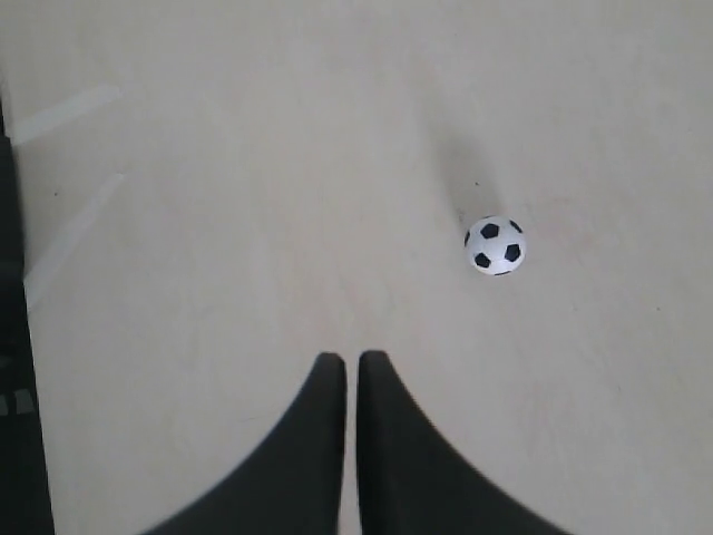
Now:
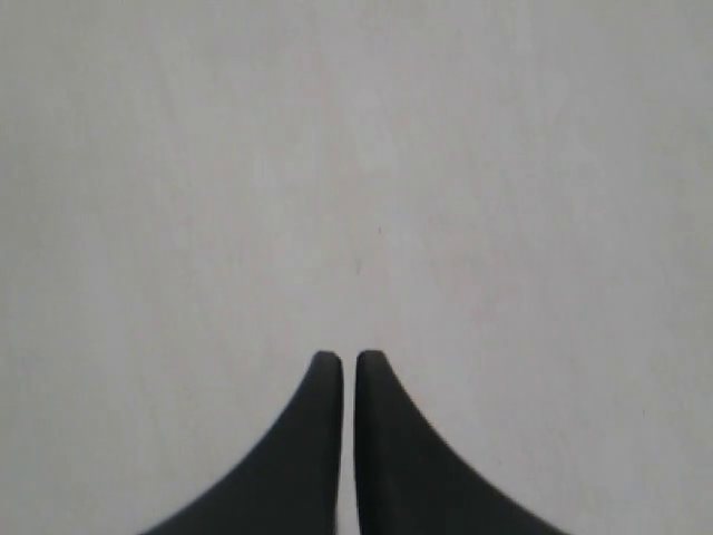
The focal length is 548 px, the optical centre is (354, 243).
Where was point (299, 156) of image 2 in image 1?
[399, 138]
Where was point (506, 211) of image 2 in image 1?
[586, 159]
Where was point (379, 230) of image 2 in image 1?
[471, 187]
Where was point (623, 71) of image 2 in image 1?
[683, 32]
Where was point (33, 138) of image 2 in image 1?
[205, 152]
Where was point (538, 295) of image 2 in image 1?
[628, 228]
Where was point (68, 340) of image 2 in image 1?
[229, 294]
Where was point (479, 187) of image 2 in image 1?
[558, 143]
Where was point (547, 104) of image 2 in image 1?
[614, 68]
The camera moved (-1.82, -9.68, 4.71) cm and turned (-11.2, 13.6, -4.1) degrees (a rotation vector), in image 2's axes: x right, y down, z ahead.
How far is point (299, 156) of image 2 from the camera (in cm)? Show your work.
Same point in image 1: (399, 138)
Lens distortion: small
Without the rotation = (399, 138) rotated by (11.2, -13.6, 4.1) degrees = (279, 18)
Shift in y = 18 - 156 = -138 px
Pixels from centre = 18 - 243 = -225 px
Depth = (focal length * move down - pixels from centre * move ahead) / shift = (548 * (-9.68) - (-225) * 4.71) / (-138) = (-5304.64 - (-1059.75)) / (-138) = -4244.89 / (-138) = 30.8 cm
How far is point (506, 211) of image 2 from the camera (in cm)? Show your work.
Same point in image 1: (586, 159)
Lens distortion: small
Without the rotation = (586, 159) rotated by (11.2, -13.6, 4.1) degrees = (460, 67)
Shift in y = 67 - 211 = -144 px
Pixels from centre = 67 - 243 = -176 px
Depth = (focal length * move down - pixels from centre * move ahead) / shift = (548 * (-9.68) - (-176) * 4.71) / (-144) = (-5304.64 - (-828.96)) / (-144) = -4475.68 / (-144) = 31.1 cm
